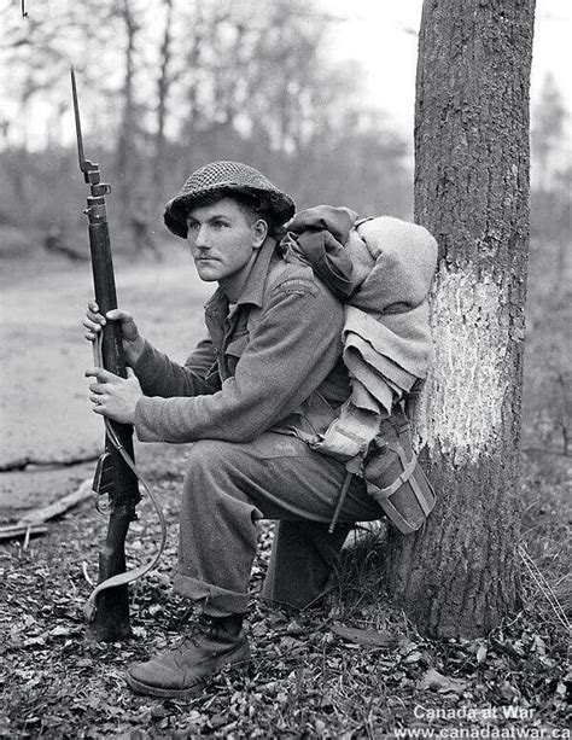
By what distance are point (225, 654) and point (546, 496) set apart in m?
2.77

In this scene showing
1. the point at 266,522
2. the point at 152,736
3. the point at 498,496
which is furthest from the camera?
the point at 266,522

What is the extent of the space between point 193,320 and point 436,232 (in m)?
11.6

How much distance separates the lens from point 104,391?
3471mm

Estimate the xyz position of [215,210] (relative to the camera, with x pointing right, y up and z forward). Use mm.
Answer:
(-283, 640, 3416)

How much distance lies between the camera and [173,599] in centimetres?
421

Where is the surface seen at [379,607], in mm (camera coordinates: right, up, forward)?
(407, -1034, 3699)

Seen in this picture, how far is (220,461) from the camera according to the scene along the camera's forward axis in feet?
10.7

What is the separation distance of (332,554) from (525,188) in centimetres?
182

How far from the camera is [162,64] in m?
22.7

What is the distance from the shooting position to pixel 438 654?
3508mm

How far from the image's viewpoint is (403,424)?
140 inches

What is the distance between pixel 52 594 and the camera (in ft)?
13.9

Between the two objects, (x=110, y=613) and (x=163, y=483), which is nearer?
(x=110, y=613)

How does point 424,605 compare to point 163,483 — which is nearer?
point 424,605

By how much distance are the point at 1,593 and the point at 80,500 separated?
1.82 metres

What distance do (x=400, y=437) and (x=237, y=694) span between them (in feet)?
3.93

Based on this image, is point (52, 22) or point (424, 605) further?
point (52, 22)

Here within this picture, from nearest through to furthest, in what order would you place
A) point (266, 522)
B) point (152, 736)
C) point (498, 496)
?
1. point (152, 736)
2. point (498, 496)
3. point (266, 522)

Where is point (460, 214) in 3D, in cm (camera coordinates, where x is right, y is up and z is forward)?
(71, 64, 348)

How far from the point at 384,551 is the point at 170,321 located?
11.1 meters

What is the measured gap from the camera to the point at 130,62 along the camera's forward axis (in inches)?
835

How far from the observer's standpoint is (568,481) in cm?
609
